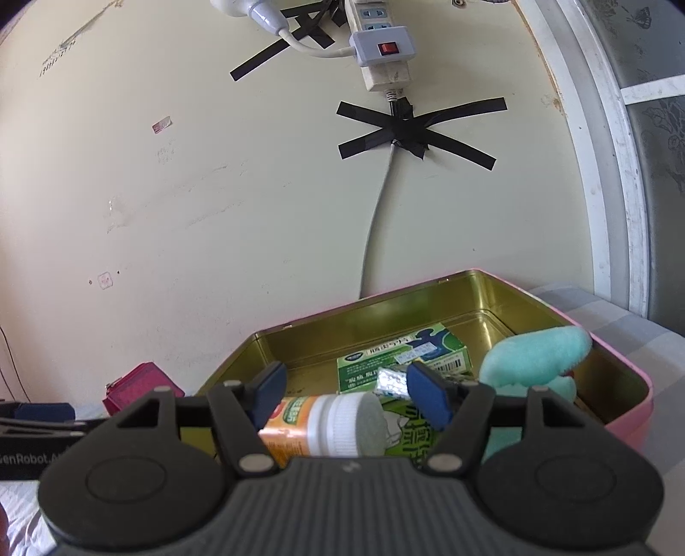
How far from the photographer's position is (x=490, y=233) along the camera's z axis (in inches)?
15.24

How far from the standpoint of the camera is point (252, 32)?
307mm

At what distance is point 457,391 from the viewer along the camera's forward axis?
10.3 centimetres

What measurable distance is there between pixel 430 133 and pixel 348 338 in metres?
0.281

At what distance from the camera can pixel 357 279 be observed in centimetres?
40.4

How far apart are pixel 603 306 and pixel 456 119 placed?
29.5cm

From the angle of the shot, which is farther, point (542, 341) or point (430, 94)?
point (430, 94)

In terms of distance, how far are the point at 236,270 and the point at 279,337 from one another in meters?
0.105

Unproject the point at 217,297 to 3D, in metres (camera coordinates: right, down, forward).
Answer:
(-0.183, 0.005, 0.412)

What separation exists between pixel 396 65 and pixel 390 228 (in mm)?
205

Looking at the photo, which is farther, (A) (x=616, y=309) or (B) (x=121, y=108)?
(B) (x=121, y=108)

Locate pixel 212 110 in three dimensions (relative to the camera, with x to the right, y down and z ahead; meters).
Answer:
(-0.183, -0.243, 0.340)

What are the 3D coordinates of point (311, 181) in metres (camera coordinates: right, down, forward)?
(-0.048, -0.137, 0.371)

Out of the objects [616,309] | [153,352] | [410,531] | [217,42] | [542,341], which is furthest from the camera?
[153,352]

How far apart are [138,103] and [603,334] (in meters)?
0.657

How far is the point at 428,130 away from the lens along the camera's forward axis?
0.347m

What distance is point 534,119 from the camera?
0.341 m

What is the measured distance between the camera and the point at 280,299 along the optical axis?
41.2 centimetres

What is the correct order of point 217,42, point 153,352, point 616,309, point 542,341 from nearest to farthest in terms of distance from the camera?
1. point 542,341
2. point 616,309
3. point 217,42
4. point 153,352

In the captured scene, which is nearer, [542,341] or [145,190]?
[542,341]

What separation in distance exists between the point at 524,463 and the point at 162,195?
468 millimetres

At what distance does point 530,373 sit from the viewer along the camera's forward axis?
0.507ft

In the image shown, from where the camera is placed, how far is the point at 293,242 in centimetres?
39.2
